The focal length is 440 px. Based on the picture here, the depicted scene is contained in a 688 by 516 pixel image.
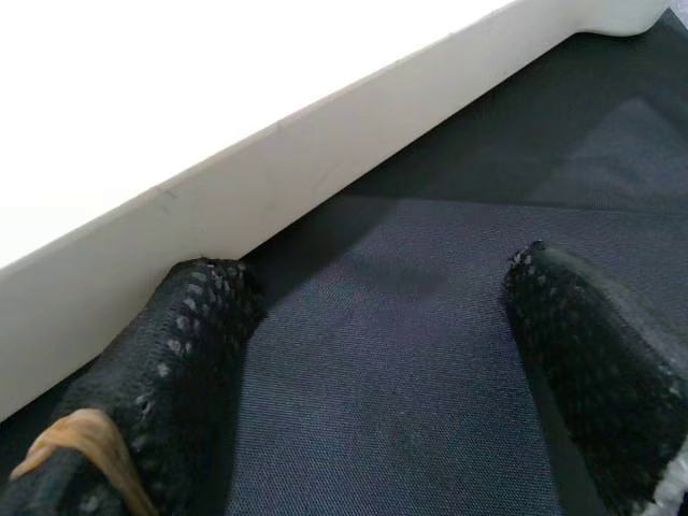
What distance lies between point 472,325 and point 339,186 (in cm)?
4.5

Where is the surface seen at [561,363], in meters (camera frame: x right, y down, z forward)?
(0.037, 0.020, 0.074)

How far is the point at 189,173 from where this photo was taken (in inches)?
2.89

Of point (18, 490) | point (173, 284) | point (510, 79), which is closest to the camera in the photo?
point (18, 490)

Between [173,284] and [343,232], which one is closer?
[173,284]

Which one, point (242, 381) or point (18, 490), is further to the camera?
point (242, 381)

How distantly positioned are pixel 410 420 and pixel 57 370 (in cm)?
6.7

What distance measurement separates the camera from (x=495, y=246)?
0.371 feet

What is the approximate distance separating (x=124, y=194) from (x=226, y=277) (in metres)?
0.02

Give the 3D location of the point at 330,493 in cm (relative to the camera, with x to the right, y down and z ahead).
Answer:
(-0.3, 4.5, 7.9)

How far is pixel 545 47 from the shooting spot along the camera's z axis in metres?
0.15

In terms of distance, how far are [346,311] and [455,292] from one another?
0.088 ft

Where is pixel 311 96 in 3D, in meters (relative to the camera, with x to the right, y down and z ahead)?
(-0.007, -0.031, 0.087)

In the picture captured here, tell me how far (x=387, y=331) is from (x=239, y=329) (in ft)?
0.11

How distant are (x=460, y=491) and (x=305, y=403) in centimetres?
3.3

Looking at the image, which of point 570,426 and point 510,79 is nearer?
point 570,426

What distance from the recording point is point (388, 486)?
3.12 inches

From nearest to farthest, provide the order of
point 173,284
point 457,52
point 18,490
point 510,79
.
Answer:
point 18,490 < point 173,284 < point 457,52 < point 510,79

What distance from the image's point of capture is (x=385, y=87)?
0.10 m

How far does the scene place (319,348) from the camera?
0.10m

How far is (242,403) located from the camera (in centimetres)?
8.4

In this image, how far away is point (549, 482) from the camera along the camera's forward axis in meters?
0.08

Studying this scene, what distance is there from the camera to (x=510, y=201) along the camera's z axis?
0.404 feet
